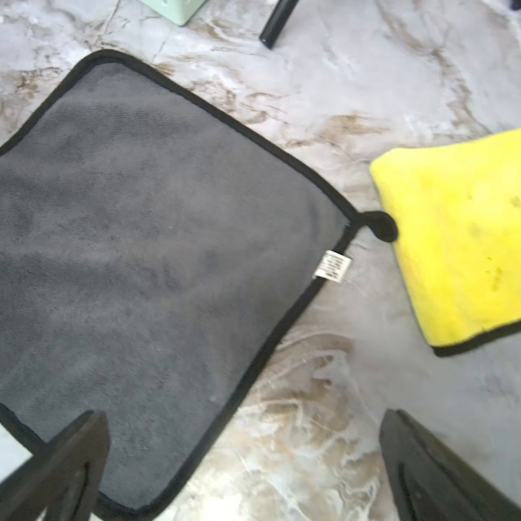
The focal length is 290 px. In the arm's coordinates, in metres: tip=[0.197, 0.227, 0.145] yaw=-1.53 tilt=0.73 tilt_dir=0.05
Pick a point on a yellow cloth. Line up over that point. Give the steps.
Yellow cloth: pixel (491, 248)
Going straight down, the gripper lands at: (247, 379)
Offset right in the image ~ 0.194 m
Offset up in the image ~ 0.095 m
Image right, in the arm's axes = (cos(yaw), sin(yaw)) = (cos(-1.53), sin(-1.53)) = (0.041, -0.999)
Image up, in the arm's axes = (-sin(yaw), cos(yaw)) = (0.999, 0.041)
Move = offset right * image right + offset up * image up = 0.194 * (0.041, -0.999) + 0.095 * (0.999, 0.041) = (0.103, -0.190) m
Target = tip + move = (0.197, 0.227) + (0.103, -0.190) = (0.300, 0.037) m
Length of the move = sqrt(0.103**2 + (-0.190)**2) = 0.216 m
Lined up already (within 0.02 m)? 0.216 >= 0.02, so no
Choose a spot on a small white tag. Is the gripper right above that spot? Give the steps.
Small white tag: pixel (332, 268)
Going straight down, the gripper lands at: (247, 379)
Offset right in the image ~ 0.069 m
Offset up in the image ~ 0.081 m
Image right, in the arm's axes = (cos(yaw), sin(yaw)) = (cos(-1.53), sin(-1.53)) = (0.041, -0.999)
Image up, in the arm's axes = (-sin(yaw), cos(yaw)) = (0.999, 0.041)
Move = offset right * image right + offset up * image up = 0.069 * (0.041, -0.999) + 0.081 * (0.999, 0.041) = (0.084, -0.066) m
Target = tip + move = (0.197, 0.227) + (0.084, -0.066) = (0.281, 0.161) m
Length of the move = sqrt(0.084**2 + (-0.066)**2) = 0.107 m
Lined up (within 0.02 m)? 0.107 >= 0.02, so no
